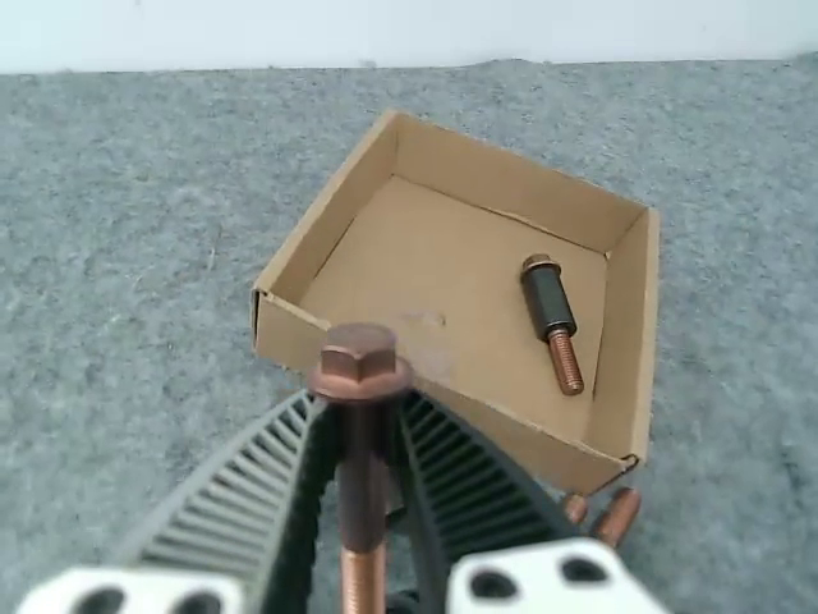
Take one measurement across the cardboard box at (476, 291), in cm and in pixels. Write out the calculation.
Physical size ≈ 15.9 cm
Edges: (305, 215), (652, 369)
Size in pixels = √((652 − 305)² + (369 − 215)²) = 380 px
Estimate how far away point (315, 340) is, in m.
0.223
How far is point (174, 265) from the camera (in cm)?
28.1
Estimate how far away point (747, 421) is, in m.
0.276
